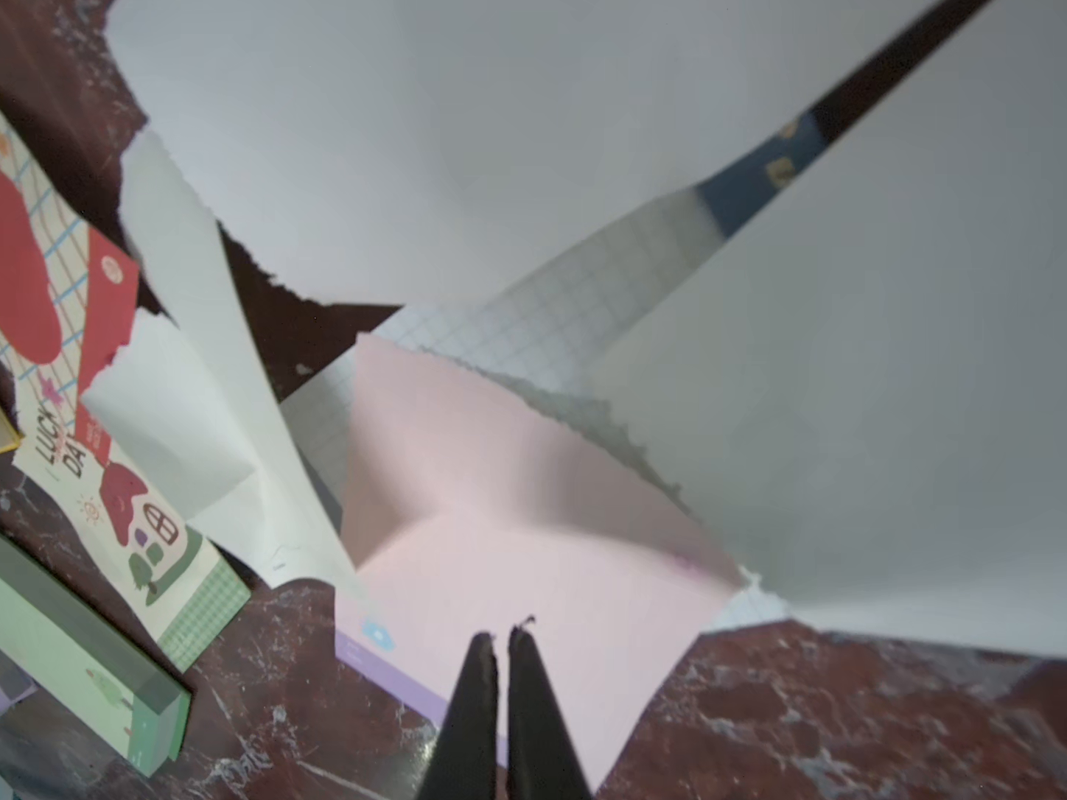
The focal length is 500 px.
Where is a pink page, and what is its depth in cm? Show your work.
Location: (498, 521)
Endpoints: (348, 475), (661, 680)
Apparent size = √((661 − 348)² + (680 − 475)²) = 374 px
Real size ≈ 9.0 cm
Distance from the camera = focal length × real size ÷ apparent size = 500 × 9.0 ÷ 374 = 12.0 cm
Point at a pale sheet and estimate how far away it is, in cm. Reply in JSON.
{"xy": [925, 413], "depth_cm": 7.7}
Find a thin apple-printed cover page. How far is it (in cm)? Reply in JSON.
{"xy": [36, 278], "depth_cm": 15.6}
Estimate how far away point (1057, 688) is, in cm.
9.9
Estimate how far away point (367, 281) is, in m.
0.098
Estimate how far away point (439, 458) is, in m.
0.117
